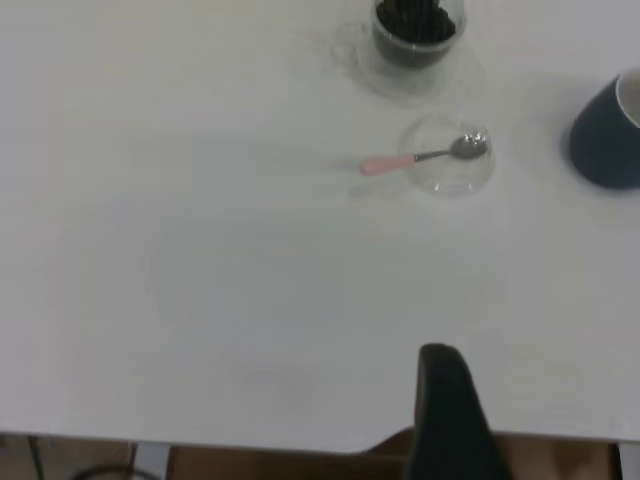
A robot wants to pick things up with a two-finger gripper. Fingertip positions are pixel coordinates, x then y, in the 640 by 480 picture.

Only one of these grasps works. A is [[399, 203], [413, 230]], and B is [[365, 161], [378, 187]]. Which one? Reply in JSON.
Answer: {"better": "B", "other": "misses"}

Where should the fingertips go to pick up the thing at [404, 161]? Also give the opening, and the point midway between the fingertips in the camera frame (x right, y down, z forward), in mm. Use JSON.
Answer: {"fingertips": [[387, 154], [400, 184]], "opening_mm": 33, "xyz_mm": [62, -72, 563]}

